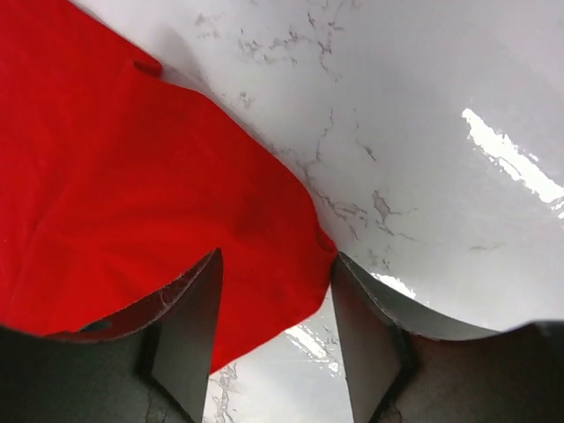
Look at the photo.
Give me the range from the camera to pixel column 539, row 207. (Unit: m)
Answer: about 0.118 metres
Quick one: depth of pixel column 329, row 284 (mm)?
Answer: about 156 millimetres
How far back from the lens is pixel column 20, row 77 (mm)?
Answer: about 175 millimetres
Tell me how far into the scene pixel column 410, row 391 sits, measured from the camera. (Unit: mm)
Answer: about 63 millimetres
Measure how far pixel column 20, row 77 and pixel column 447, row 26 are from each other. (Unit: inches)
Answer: about 7.8 inches
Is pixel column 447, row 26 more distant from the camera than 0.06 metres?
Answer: yes
